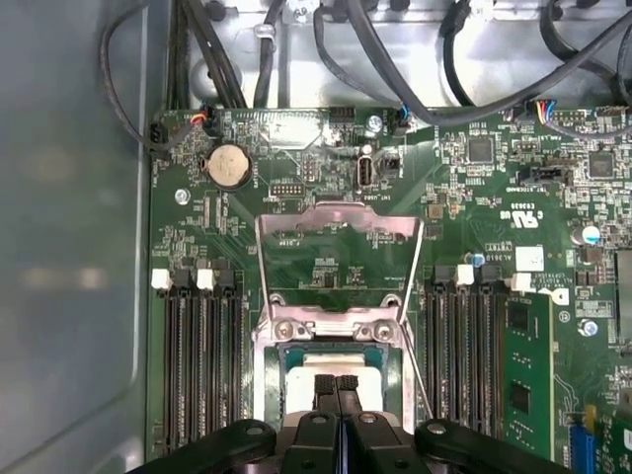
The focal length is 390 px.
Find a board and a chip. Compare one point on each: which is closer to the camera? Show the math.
Board: at (527, 367), depth: about 16.2 cm
Chip: at (599, 160), depth: about 18.7 cm
Compare the depths: 16.2 < 18.7
Closer: board
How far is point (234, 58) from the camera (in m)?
0.213
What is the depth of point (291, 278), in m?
0.189
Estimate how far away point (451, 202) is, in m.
0.189
